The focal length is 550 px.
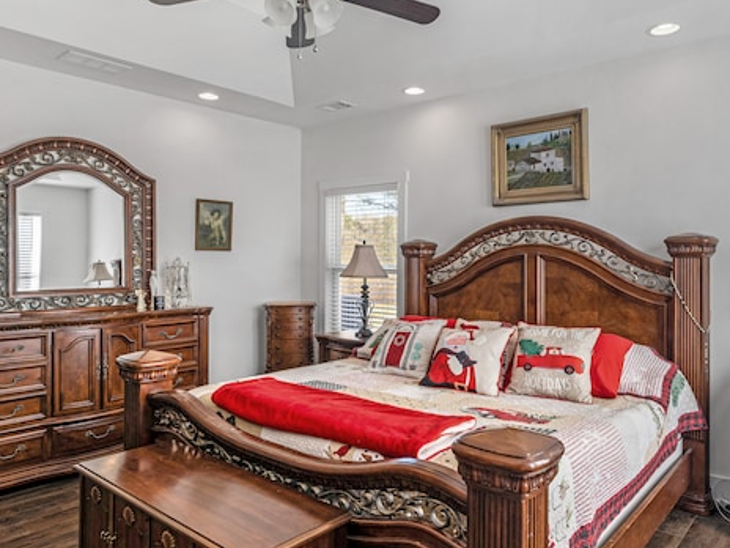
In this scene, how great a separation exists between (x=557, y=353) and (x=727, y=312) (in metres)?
1.06

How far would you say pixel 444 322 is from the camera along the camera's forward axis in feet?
11.9

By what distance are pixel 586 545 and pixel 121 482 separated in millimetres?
1664

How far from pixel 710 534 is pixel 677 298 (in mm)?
1245

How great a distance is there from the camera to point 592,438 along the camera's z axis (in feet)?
6.97

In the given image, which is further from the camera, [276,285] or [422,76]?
[276,285]

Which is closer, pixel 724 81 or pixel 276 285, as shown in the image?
pixel 724 81

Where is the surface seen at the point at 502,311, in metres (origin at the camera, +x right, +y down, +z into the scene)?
(0.97, 0.26, 3.83)

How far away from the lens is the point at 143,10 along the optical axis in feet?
12.0

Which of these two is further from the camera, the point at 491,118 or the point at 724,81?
the point at 491,118

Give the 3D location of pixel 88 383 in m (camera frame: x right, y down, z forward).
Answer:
(-1.83, 0.73, 3.91)

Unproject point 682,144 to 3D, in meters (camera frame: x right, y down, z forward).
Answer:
(1.91, -0.78, 3.16)

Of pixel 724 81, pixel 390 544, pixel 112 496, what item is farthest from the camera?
pixel 724 81

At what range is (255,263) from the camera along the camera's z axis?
17.3 ft

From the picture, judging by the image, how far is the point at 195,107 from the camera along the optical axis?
481 cm

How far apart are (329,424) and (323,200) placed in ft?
11.4

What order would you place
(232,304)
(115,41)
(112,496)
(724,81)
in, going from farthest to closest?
(232,304), (115,41), (724,81), (112,496)

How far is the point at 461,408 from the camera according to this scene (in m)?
2.68

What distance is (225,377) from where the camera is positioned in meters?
5.16

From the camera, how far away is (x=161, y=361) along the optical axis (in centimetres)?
272

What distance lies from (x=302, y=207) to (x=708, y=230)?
3.65m

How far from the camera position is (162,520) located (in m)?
1.83

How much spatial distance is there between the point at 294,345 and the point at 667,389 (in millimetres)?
3152
